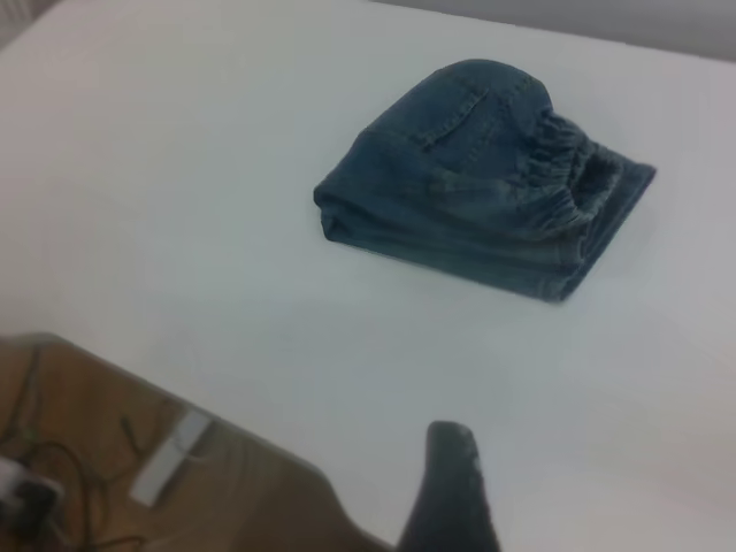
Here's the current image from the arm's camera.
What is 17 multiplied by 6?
17 multiplied by 6 is 102.
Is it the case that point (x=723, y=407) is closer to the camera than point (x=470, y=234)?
Yes.
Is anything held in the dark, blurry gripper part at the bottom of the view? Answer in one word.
No
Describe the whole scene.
A folded piece of dark blue denim clothing with a gathered elastic part lies on a white table. Below the table's edge, a brown floor is visible with some cables and a long white object on it. A dark, blurry shape sticks up into view at the bottom of the photo.
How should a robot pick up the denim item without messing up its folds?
Slide under or grip all the folded layers together, then lift slowly and keep it level.
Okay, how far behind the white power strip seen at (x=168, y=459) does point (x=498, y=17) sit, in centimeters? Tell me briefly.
Approximately 36.1 centimeters.
